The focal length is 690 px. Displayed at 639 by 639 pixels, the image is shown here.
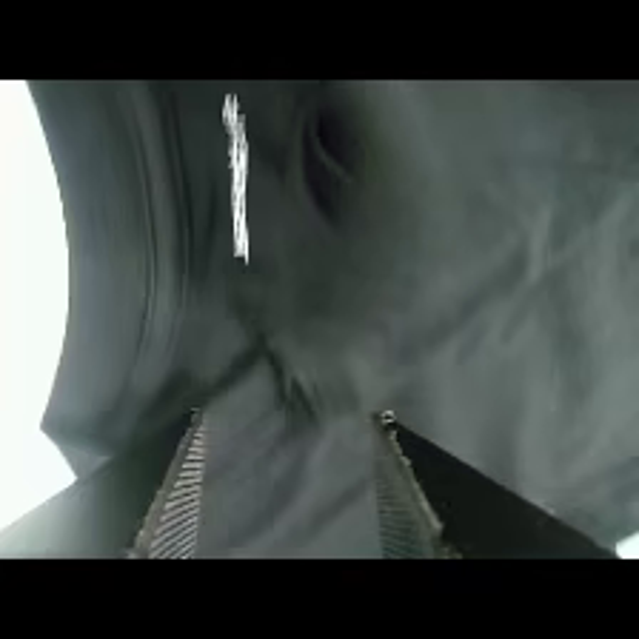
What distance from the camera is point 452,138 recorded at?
21.4 cm

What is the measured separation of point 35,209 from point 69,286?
0.075 feet

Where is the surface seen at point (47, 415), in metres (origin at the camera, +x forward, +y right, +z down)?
(0.199, -0.073, 0.025)

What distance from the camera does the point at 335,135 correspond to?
196 mm

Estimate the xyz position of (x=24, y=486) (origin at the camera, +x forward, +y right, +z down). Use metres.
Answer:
(0.208, -0.083, 0.047)

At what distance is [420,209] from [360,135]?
0.118ft

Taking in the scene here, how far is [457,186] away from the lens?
224 mm

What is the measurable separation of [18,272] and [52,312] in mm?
15

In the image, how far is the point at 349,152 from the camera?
0.660 ft

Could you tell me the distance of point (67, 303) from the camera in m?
0.184

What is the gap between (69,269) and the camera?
18.1 cm

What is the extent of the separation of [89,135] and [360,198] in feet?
0.271

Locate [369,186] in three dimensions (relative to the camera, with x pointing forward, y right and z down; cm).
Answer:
(21.0, 2.2, -4.4)

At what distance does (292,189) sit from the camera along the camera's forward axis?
0.653 feet

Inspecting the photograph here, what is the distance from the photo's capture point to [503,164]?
228mm

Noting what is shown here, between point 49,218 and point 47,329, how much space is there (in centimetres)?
3.2

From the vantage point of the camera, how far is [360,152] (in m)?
0.203
